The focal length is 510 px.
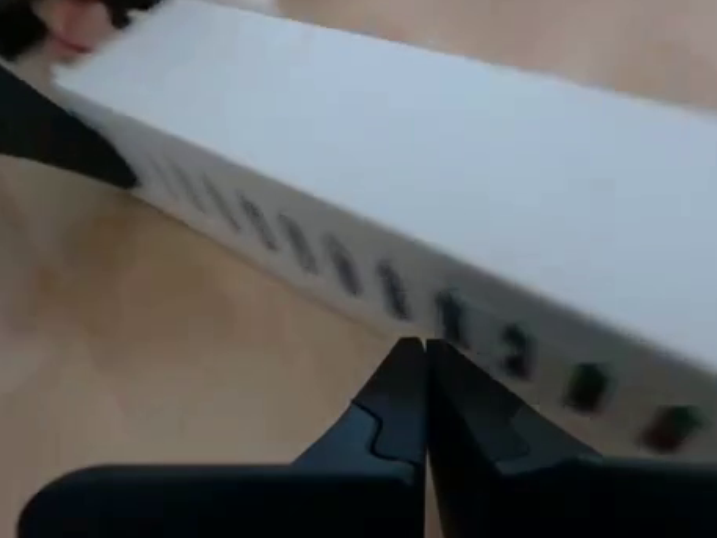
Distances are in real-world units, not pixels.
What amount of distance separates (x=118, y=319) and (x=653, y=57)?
199 millimetres

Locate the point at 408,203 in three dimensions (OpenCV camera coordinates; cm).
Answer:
(0.9, -1.2, 9.5)

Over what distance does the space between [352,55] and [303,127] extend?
0.03 meters

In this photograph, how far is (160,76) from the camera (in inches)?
5.74

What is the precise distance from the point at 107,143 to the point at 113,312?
56mm

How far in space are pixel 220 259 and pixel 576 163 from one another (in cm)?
12.0

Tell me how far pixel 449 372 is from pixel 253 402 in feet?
0.23

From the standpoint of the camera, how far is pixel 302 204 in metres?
0.11

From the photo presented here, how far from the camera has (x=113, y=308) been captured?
0.17 m

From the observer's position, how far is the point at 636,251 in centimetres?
7.8

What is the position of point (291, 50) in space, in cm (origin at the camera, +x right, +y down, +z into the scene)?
(-1.8, -5.7, 13.5)

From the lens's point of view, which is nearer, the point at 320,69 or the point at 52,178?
the point at 320,69

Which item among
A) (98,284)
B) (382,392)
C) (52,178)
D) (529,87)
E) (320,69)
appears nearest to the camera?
(382,392)

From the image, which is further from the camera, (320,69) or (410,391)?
(320,69)

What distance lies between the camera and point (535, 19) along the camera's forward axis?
0.20 m

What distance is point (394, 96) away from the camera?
0.369 feet

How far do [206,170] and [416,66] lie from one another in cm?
5.9

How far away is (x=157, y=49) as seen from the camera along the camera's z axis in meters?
0.15

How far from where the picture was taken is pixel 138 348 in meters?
0.16

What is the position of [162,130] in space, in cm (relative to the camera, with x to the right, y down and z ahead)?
(-5.1, -3.6, 13.3)

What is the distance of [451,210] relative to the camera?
9.2cm

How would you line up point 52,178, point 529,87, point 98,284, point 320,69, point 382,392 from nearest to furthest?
point 382,392
point 529,87
point 320,69
point 98,284
point 52,178

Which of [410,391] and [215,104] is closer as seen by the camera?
[410,391]
